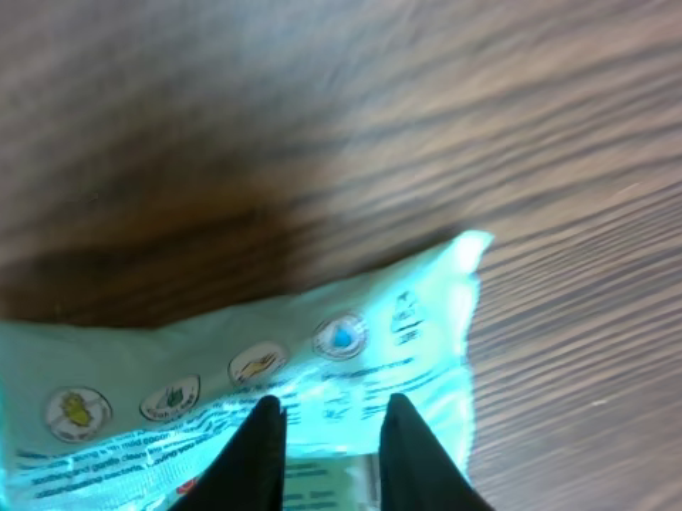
What about the green packet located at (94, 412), within 1.2 inches of the jaw tips?
no
